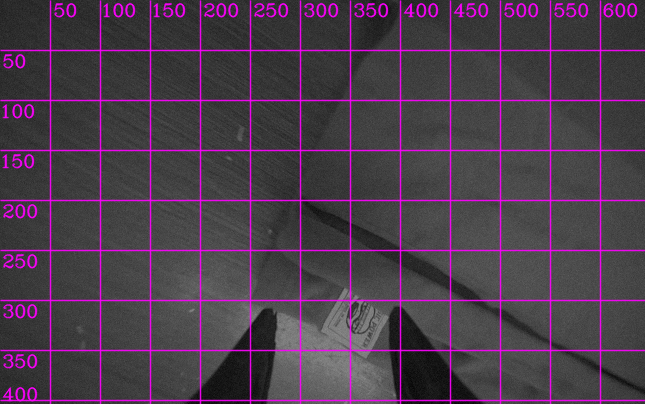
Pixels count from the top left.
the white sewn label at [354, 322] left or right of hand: right
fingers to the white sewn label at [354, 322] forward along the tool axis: 4.4 centimeters
